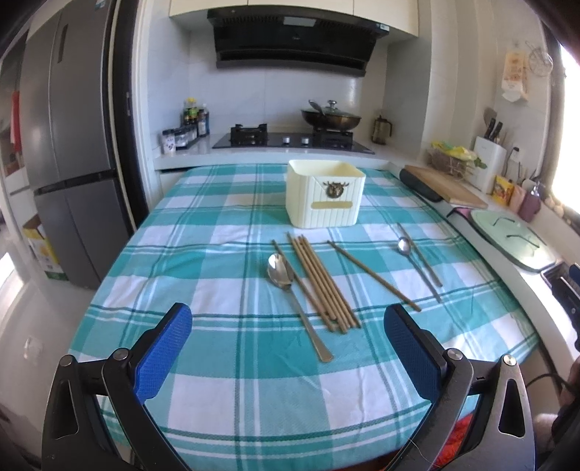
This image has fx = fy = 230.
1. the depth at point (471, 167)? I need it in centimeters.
78.7
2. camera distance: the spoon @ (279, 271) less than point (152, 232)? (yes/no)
Yes
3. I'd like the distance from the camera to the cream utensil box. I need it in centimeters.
46.7
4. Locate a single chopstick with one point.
(374, 275)
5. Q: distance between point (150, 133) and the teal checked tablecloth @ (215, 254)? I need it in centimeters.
71.5
